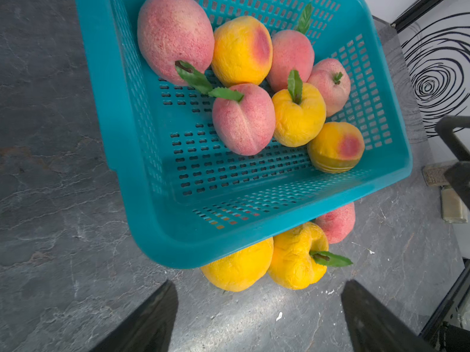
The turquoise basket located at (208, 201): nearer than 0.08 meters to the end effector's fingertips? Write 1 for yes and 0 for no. 0
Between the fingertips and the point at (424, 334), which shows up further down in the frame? The point at (424, 334).
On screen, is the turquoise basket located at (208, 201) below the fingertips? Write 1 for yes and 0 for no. 0.
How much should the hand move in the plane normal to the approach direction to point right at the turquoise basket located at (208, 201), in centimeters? Left: 5.8 centimeters; down: 3.9 centimeters.
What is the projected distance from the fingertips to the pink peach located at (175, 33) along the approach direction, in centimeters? 14.6 centimeters.
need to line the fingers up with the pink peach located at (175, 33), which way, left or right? Left.
